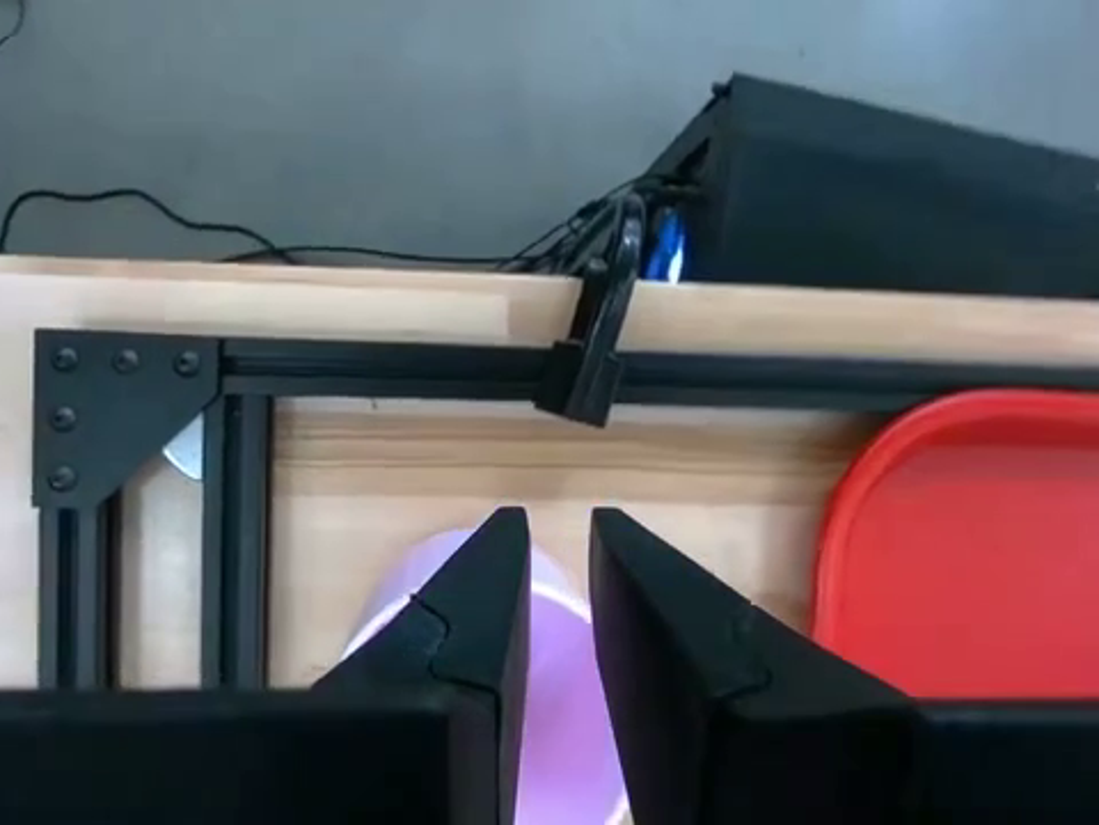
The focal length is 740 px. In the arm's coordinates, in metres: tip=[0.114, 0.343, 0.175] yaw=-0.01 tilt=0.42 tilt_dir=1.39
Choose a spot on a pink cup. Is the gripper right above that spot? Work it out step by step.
Pink cup: at (573, 791)
Where the gripper would land: (494, 497)
Error right in the picture ≈ 0.018 m
Error up in the picture ≈ -0.081 m
Picture right, in the arm's axes = (cos(yaw), sin(yaw)) = (cos(-0.01), sin(-0.01)) = (1.000, -0.010)
Picture up, in the arm's axes = (-sin(yaw), cos(yaw)) = (0.010, 1.000)
Move = error right × picture right + error up × picture up = 0.018 × (1.000, -0.010) + (-0.081) × (0.010, 1.000) = (0.017, -0.081) m
New position = tip + move = (0.114, 0.343) + (0.017, -0.081) = (0.131, 0.262) m
Length of the move = √(0.017² + (-0.081)²) = 0.083 m
Lined up (within 0.02 m)? 0.083 ≥ 0.02, so no
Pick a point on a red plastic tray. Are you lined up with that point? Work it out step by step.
Red plastic tray: at (1022, 569)
Where the gripper would land: (494, 497)
Error right in the picture ≈ 0.217 m
Error up in the picture ≈ -0.031 m
Picture right, in the arm's axes = (cos(yaw), sin(yaw)) = (cos(-0.01), sin(-0.01)) = (1.000, -0.010)
Picture up, in the arm's axes = (-sin(yaw), cos(yaw)) = (0.010, 1.000)
Move = error right × picture right + error up × picture up = 0.217 × (1.000, -0.010) + (-0.031) × (0.010, 1.000) = (0.217, -0.033) m
New position = tip + move = (0.114, 0.343) + (0.217, -0.033) = (0.331, 0.310) m
Length of the move = √(0.217² + (-0.033)²) = 0.219 m
Lined up (within 0.02 m)? 0.219 ≥ 0.02, so no
